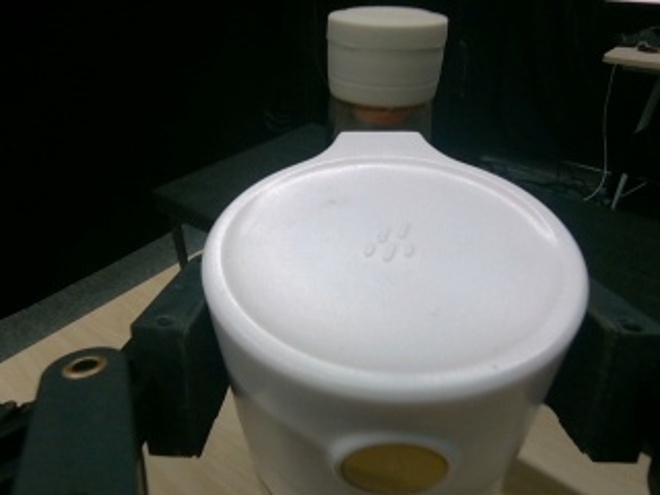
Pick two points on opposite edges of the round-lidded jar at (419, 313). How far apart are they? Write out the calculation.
Physical size ≈ 5.8 cm
Edge pixels: (213, 313), (582, 313)
Size in pixels = 582 - 213 = 369 px
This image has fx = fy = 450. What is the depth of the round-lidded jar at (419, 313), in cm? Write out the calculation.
Depth = focal length · physical size / size in pixels = 450 · 5.8 / 369 = 7.1 cm
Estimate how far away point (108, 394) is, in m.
0.064
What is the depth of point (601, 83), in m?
2.076
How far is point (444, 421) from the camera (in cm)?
6.3
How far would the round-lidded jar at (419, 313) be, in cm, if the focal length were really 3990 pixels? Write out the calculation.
Depth = focal length · physical size / size in pixels = 3990 · 5.8 / 369 = 62.7 cm
